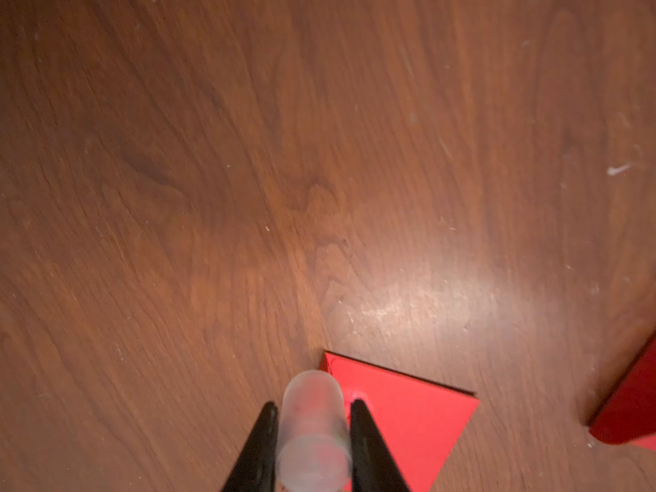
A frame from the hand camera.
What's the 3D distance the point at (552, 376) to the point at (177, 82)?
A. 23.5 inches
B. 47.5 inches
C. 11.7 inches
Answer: C.
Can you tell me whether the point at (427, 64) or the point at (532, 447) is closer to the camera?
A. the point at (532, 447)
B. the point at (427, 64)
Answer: B.
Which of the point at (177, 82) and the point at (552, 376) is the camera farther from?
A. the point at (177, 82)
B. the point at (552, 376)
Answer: B.
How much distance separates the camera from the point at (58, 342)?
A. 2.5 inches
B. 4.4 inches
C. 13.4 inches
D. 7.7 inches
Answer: D.
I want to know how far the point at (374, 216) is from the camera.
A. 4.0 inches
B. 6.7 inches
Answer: B.
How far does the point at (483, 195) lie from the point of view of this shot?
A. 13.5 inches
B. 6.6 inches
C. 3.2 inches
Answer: B.
